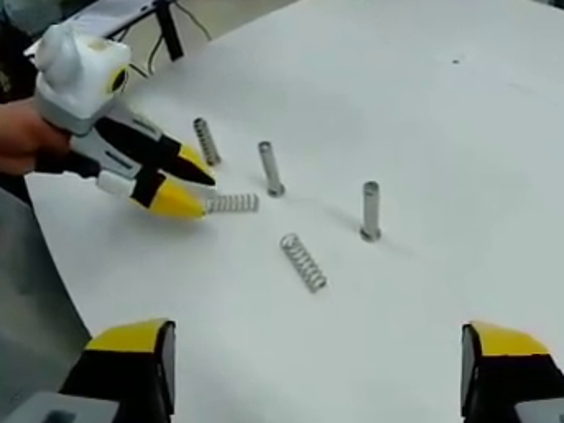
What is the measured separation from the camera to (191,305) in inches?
10.78

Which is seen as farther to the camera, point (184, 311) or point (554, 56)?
point (554, 56)

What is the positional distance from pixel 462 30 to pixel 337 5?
32.4 centimetres

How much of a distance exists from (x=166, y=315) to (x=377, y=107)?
1.088ft

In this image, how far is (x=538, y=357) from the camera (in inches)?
2.36

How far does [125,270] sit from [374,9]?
72.8 centimetres

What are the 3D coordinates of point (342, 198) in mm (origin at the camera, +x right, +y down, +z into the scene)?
(56, -12, 320)

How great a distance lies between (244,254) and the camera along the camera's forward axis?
299 millimetres

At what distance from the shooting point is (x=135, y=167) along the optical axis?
10.77 inches

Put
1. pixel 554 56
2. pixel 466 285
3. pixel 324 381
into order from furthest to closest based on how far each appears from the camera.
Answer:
pixel 554 56
pixel 466 285
pixel 324 381

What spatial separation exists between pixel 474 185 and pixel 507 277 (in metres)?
0.10

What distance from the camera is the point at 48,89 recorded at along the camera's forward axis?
0.21 m

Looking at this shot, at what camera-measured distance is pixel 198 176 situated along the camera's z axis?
1.075ft

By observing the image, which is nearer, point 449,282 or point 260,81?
point 449,282

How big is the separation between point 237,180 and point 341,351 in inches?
8.15

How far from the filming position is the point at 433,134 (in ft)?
1.17

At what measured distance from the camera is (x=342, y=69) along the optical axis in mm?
487

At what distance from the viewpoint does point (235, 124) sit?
43.6cm

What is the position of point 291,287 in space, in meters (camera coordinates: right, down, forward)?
(0.007, 0.060, 0.270)

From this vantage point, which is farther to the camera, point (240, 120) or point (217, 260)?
point (240, 120)

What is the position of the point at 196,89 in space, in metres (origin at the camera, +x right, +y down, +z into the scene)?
(-0.142, -0.194, 0.529)

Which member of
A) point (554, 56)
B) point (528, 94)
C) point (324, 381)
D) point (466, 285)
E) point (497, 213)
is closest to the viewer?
point (324, 381)

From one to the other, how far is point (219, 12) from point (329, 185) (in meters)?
3.94
